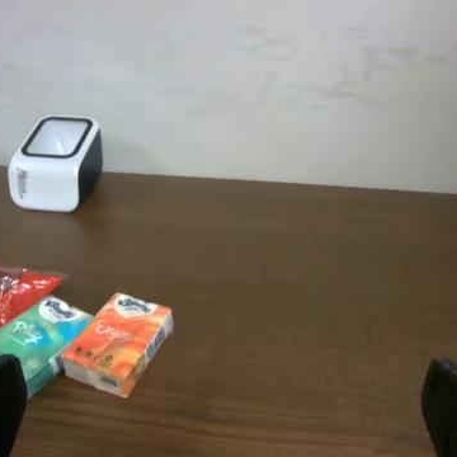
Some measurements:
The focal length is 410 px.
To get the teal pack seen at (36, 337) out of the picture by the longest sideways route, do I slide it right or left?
right
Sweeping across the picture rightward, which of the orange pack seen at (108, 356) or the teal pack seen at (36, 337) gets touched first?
the teal pack
